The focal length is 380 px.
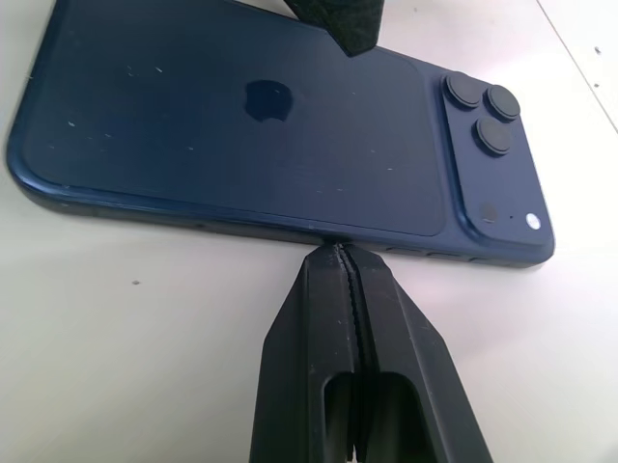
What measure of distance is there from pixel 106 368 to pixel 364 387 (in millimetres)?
55

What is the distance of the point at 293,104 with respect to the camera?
106 mm

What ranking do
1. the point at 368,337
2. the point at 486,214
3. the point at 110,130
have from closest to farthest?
the point at 368,337 < the point at 110,130 < the point at 486,214

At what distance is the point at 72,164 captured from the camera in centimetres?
8.1

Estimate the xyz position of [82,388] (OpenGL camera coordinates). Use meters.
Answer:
(-0.045, -0.032, -0.077)

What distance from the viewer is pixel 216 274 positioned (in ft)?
0.296

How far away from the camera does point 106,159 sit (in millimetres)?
84

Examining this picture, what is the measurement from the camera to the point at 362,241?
99 millimetres

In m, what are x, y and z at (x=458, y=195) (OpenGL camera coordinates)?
(0.049, 0.011, -0.120)

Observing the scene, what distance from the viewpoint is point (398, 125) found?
0.391 feet

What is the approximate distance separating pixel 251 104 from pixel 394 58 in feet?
0.192

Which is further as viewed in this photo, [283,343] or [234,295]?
[234,295]

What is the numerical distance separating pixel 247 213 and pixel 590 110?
19.5 cm

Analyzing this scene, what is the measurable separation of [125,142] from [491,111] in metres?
0.126

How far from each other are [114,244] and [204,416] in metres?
0.042

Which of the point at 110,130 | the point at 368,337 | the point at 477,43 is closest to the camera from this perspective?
the point at 368,337

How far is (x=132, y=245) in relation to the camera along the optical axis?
0.086 m

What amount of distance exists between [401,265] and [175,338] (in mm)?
61

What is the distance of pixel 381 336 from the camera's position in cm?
6.1

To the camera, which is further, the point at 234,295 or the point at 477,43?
the point at 477,43

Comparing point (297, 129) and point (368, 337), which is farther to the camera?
point (297, 129)

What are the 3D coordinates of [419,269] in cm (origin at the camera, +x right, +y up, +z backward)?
(3.3, -1.1, -10.9)

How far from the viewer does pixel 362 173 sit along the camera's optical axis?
0.346 feet
